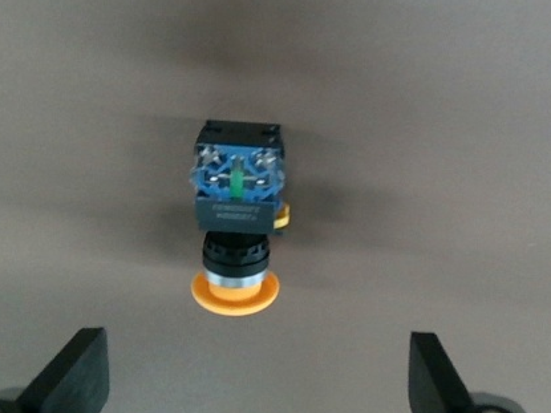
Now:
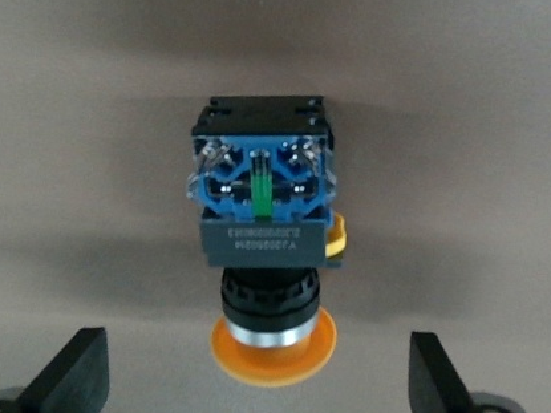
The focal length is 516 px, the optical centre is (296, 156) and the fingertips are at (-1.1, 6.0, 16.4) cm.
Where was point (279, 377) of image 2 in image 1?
[239, 310]
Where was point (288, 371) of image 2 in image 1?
[246, 305]
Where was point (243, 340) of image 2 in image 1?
[215, 283]
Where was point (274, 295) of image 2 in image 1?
[239, 252]
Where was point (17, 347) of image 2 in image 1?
[32, 282]
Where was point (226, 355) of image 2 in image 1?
[202, 293]
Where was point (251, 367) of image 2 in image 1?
[219, 302]
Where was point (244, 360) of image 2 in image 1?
[215, 297]
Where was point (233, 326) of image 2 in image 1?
[208, 272]
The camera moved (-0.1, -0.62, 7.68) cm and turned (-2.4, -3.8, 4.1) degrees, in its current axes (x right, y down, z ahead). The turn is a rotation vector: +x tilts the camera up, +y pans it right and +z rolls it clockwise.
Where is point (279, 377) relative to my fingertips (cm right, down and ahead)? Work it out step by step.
In image 1: (239, 310)
Lens distortion: small
Without the rotation = (239, 310) rotated by (2.4, 3.8, -4.1) degrees = (284, 289)
Disparity in y = 289 − 377 = -88 px
Pixels from centre = 289 − 156 = 133 px
Depth = (focal length × move down − pixels from centre × move ahead) ÷ disparity = (516 × (-0.62) − 133 × 7.68) ÷ (-88) = (-319.92 − 1021.44) ÷ (-88) = -1341.36 ÷ (-88) = 15.2 cm
Right of the camera = (x − centre x) × depth ÷ focal length = (279 − 296) × 15.2 ÷ 516 = -0.5 cm
Down from the camera = (y − centre y) × depth ÷ focal length = (377 − 156) × 15.2 ÷ 516 = 6.5 cm
From the fingertips = (right, down, depth) − fingertips = (-0.5, 6.5, 15.2) − (-1.1, 6.0, 16.4) = (0.6, 0.5, -1.2) cm
Between the fingers? yes
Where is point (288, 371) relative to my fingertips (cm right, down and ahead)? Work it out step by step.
In image 1: (246, 305)
Lens distortion: small
Without the rotation = (246, 305) rotated by (2.4, 3.8, -4.1) degrees = (291, 283)
Disparity in y = 283 − 371 = -88 px
Pixels from centre = 283 − 156 = 127 px
Depth = (focal length × move down − pixels from centre × move ahead) ÷ disparity = (516 × (-0.62) − 127 × 7.68) ÷ (-88) = (-319.92 − 975.36) ÷ (-88) = -1295.28 ÷ (-88) = 14.7 cm
Right of the camera = (x − centre x) × depth ÷ focal length = (288 − 296) × 14.7 ÷ 516 = -0.2 cm
Down from the camera = (y − centre y) × depth ÷ focal length = (371 − 156) × 14.7 ÷ 516 = 6.1 cm
From the fingertips = (right, down, depth) − fingertips = (-0.2, 6.1, 14.7) − (-1.1, 6.0, 16.4) = (0.9, 0.1, -1.7) cm
Between the fingers? yes
